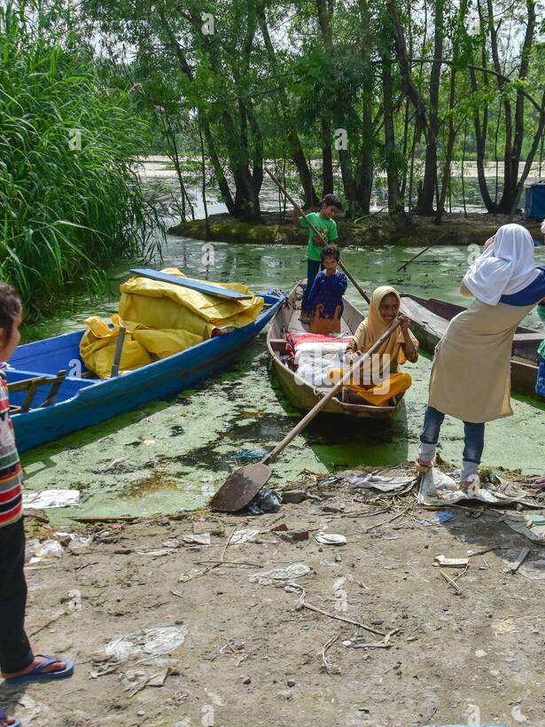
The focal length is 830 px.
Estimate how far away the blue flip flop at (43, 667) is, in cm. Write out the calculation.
Endpoints: (4, 676), (74, 669)
Real span ≈ 25.0 cm
Span in pixels = √((74 - 4)² + (676 - 669)²) = 70 px
Distance from the camera = focal length × real span / span in pixels = 830 × 25.0 / 70 = 296.4 cm
